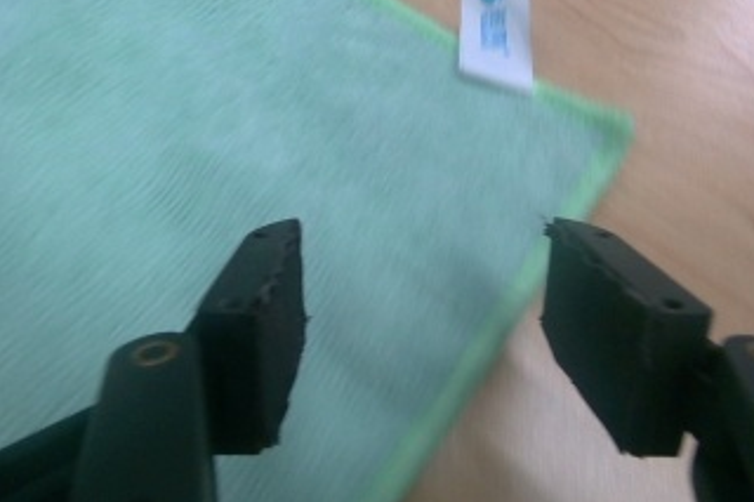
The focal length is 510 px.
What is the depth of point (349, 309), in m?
0.13
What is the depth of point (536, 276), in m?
0.13
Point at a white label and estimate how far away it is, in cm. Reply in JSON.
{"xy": [495, 31], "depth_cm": 16.5}
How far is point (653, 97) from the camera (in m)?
0.16
